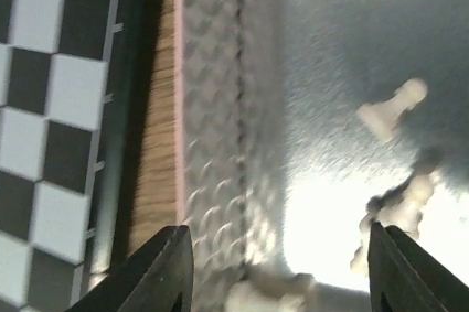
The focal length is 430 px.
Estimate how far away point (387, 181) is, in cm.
15.8
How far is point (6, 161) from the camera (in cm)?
21.8
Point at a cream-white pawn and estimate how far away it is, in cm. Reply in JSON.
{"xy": [381, 116], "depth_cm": 15.1}
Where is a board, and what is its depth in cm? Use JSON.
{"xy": [38, 44], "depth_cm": 21.0}
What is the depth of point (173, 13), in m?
0.199
